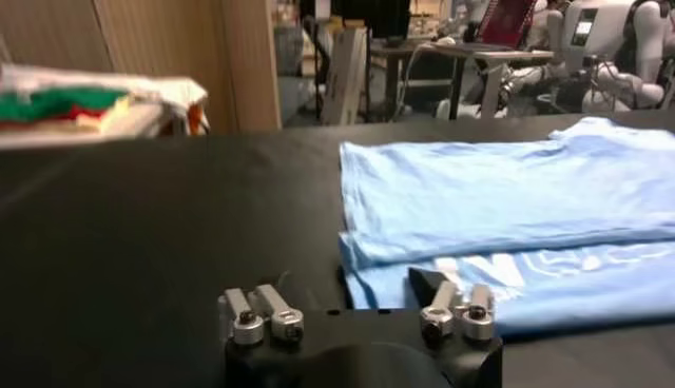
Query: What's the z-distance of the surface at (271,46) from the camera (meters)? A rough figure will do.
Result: 1.29
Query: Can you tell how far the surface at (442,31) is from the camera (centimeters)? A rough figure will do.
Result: 304
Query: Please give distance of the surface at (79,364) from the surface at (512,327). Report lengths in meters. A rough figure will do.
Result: 0.25
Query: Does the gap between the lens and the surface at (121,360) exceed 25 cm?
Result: no
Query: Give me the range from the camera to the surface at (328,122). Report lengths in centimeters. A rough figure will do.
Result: 296
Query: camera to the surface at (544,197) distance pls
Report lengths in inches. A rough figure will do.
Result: 14
